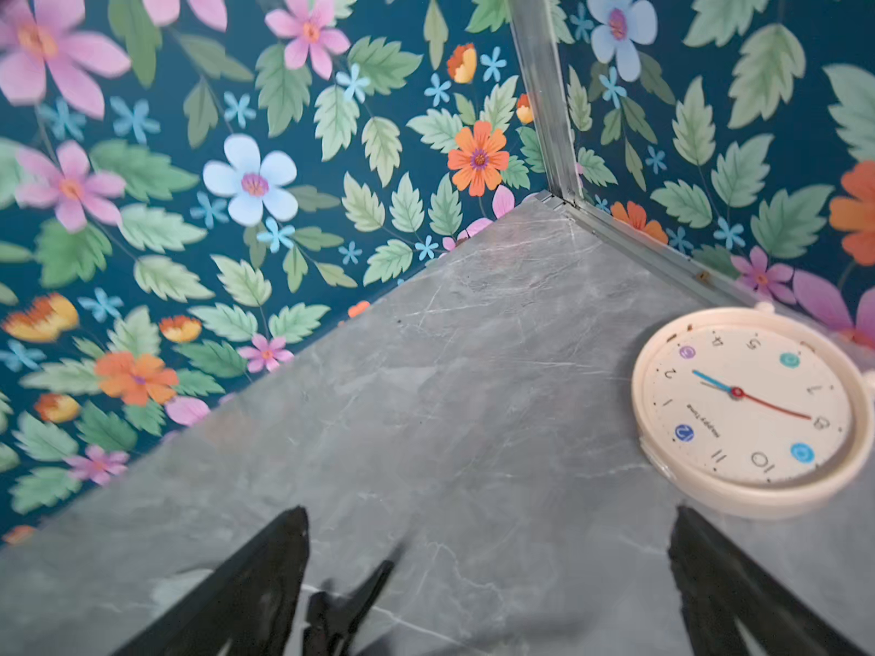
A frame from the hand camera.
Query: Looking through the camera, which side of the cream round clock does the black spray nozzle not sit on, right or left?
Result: right
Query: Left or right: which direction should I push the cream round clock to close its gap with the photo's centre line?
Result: left
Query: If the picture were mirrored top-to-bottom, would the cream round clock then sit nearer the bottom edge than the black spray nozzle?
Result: yes
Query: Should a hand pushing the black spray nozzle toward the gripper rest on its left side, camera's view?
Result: yes
